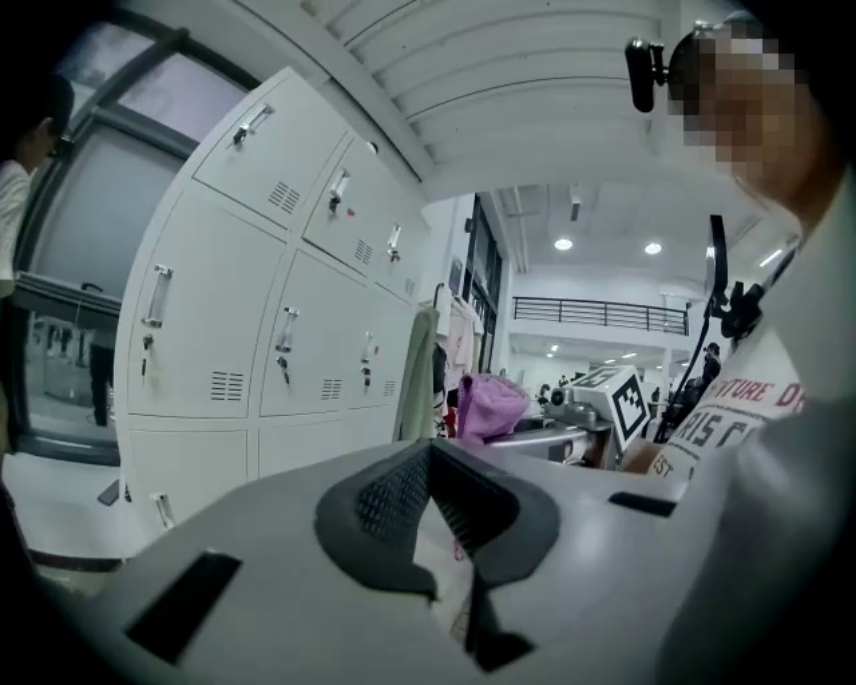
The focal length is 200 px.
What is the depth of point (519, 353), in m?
7.12
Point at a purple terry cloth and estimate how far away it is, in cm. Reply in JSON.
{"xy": [491, 406], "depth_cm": 14.9}
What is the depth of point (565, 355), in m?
6.37
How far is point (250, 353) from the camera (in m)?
0.37
